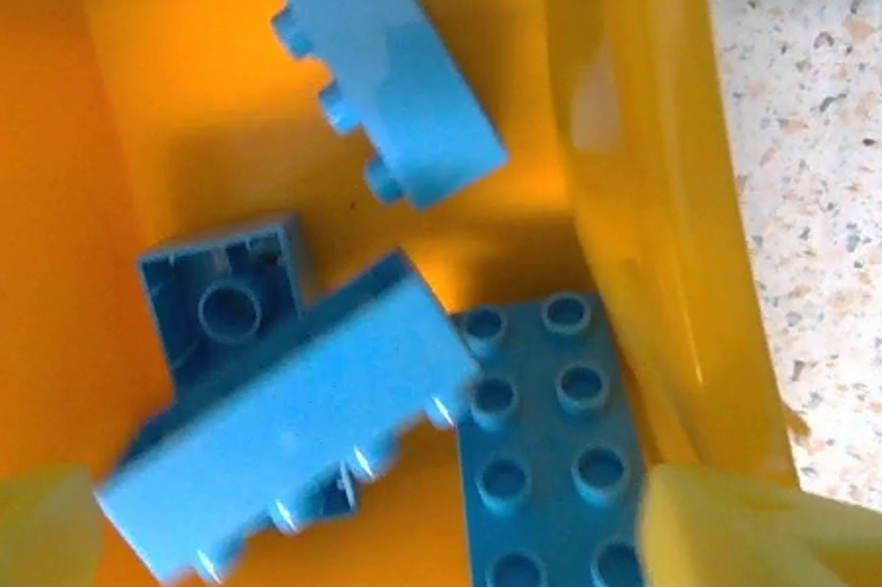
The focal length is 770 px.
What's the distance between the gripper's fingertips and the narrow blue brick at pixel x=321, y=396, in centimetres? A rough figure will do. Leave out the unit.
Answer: 3
